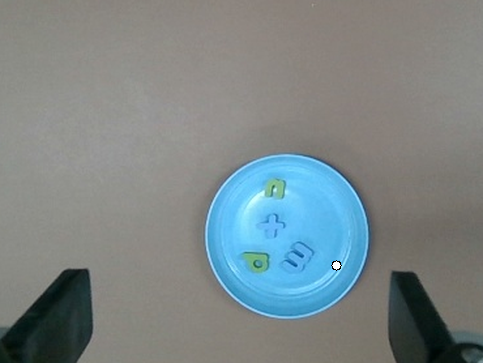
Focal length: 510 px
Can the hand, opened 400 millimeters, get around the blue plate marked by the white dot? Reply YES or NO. YES.
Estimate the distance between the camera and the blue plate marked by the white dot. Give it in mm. 631
